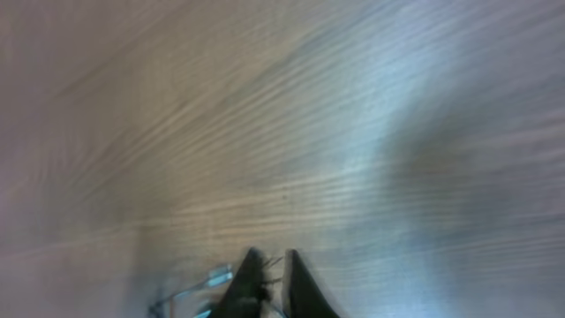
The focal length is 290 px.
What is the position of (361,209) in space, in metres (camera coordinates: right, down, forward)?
(0.073, 0.047, 0.258)

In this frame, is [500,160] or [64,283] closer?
[500,160]

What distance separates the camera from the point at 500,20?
199 mm

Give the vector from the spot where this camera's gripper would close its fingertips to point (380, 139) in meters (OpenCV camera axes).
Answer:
(0.085, -0.051, 0.148)

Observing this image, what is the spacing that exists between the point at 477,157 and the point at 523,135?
0.104 feet

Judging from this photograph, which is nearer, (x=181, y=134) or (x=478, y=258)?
(x=478, y=258)

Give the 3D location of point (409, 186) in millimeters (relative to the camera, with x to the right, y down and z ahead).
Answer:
(108, 24, 239)

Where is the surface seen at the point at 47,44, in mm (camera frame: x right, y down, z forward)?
(-332, -161, 405)

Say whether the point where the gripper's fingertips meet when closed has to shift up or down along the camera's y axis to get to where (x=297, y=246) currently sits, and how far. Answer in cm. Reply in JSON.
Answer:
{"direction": "down", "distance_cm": 5.6}

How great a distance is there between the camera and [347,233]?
26.7 centimetres

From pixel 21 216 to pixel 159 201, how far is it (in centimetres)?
34.0

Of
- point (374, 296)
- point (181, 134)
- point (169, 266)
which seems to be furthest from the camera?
point (169, 266)

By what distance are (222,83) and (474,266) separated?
281 mm

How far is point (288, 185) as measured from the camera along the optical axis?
11.16 inches

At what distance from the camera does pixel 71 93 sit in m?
0.40

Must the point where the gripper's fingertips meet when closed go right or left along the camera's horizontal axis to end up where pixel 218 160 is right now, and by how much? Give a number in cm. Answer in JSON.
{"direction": "left", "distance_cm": 6.7}

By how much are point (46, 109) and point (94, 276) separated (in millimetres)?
264

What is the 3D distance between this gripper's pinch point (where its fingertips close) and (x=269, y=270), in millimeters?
230

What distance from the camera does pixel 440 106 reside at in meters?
0.22

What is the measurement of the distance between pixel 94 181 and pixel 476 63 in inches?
18.35

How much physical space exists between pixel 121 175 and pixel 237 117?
0.651ft

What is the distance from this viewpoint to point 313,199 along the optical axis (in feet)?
0.90

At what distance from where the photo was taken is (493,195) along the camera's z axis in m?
0.22

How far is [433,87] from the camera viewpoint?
22.1 cm

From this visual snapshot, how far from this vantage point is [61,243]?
0.46m

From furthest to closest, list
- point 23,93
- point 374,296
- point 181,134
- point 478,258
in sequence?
point 23,93 → point 181,134 → point 374,296 → point 478,258

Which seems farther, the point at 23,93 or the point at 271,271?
the point at 23,93
